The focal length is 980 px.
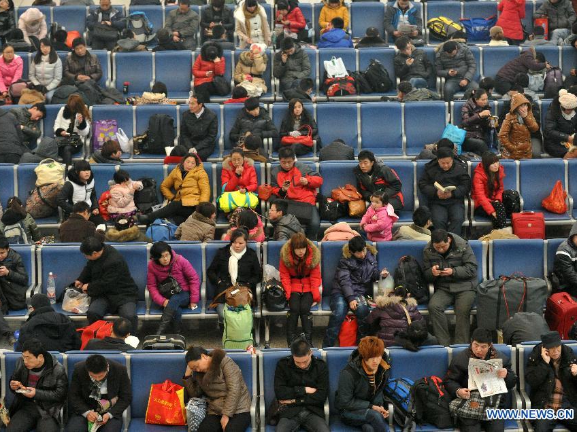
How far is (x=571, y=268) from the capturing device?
10.3 m

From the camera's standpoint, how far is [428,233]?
10987mm

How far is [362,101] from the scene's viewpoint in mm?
14392

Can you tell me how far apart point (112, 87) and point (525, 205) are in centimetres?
624

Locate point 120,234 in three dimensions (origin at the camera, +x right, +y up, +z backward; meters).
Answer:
(-1.87, -0.20, -10.90)

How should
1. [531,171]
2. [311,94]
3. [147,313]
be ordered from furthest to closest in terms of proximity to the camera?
[311,94], [531,171], [147,313]

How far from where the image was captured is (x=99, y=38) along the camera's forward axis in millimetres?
15949

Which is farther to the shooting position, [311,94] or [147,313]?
[311,94]

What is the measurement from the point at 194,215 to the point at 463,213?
125 inches

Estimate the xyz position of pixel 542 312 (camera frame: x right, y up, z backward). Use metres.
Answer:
(2.60, -0.99, -10.03)

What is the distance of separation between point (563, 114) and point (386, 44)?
376cm

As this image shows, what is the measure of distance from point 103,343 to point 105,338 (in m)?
0.05

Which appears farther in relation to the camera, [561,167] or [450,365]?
[561,167]

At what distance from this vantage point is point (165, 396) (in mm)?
8506

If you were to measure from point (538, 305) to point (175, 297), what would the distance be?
3.71 meters

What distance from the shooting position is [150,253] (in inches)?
403

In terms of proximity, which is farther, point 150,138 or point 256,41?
point 256,41

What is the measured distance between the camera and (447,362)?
28.7 feet

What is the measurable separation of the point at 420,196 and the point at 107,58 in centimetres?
568

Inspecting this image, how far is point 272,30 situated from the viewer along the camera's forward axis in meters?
16.4

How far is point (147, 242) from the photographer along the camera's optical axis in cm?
1063

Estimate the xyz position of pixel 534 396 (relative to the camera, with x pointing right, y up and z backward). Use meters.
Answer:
(2.15, -1.58, -8.59)

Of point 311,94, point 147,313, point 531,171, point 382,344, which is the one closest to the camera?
point 382,344
